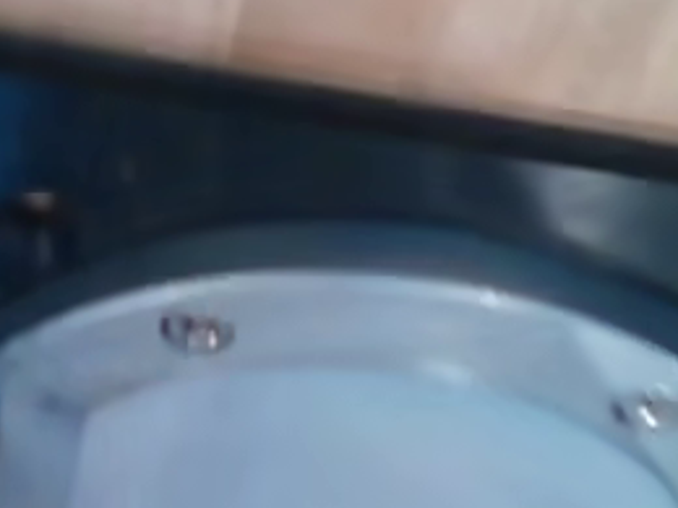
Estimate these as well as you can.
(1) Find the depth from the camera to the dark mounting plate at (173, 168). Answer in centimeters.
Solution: Approximately 18.0cm.
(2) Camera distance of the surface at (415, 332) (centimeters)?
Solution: Maybe 18.5cm.
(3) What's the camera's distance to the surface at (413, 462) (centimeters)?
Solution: Roughly 17.8cm.
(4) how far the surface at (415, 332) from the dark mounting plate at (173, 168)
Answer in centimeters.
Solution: Estimated: 3.4cm.
